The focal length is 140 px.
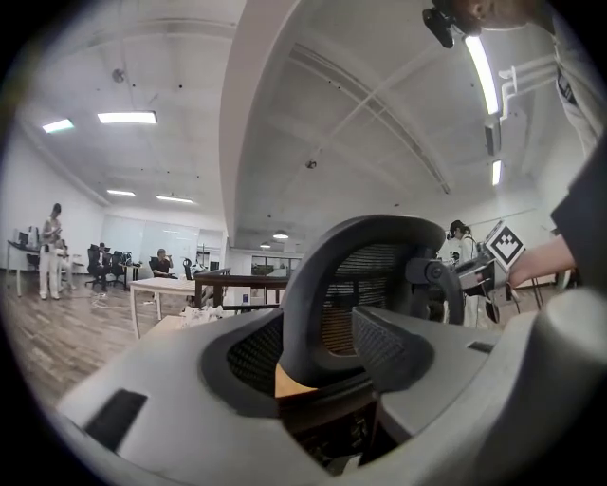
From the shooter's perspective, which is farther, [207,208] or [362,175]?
[207,208]

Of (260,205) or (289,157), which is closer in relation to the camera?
(289,157)

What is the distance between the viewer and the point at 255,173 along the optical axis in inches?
128.13

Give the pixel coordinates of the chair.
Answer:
[360,284]

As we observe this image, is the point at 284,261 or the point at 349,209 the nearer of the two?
the point at 349,209

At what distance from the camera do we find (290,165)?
3080 mm

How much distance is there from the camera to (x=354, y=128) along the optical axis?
210.5cm

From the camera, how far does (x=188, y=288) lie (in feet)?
4.999

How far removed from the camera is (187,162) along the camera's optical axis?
8.721 ft

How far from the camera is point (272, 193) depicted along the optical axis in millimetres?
4201

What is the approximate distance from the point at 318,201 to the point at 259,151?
2.595 m

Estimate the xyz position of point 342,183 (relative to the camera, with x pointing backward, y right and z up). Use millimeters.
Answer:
(-3791, 891, 1565)

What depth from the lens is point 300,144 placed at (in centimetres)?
250.4

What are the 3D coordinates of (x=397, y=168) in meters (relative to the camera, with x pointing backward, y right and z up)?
(-3.010, 2.154, 1.766)

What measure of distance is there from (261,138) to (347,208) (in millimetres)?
3823

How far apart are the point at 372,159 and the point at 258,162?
257.9 cm

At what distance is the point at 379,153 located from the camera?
8.586ft

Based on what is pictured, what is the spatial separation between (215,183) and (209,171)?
24.21 inches
